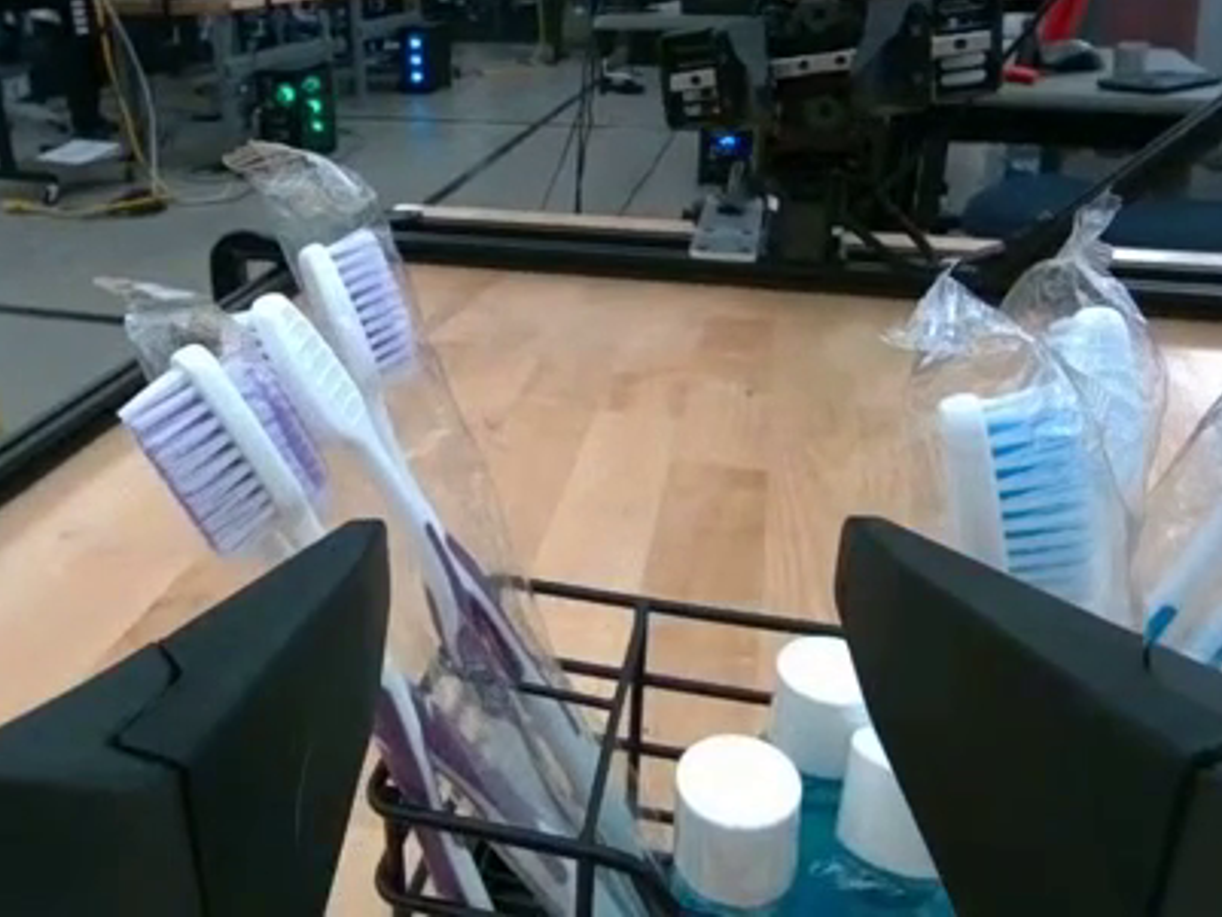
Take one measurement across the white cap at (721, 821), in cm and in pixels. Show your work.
True size ≈ 2.1 cm
Opposite edges: (674, 821), (796, 821)
Apparent size = 796 - 674 = 122 px
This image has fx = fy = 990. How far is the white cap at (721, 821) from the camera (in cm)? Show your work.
Distance from the camera = focal length · true size / apparent size = 990 · 2.1 / 122 = 17.0 cm
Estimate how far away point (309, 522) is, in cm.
15.7
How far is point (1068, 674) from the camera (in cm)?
6.9
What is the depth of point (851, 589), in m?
0.104
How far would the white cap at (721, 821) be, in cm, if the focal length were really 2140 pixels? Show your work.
Distance from the camera = focal length · true size / apparent size = 2140 · 2.1 / 122 = 36.8 cm
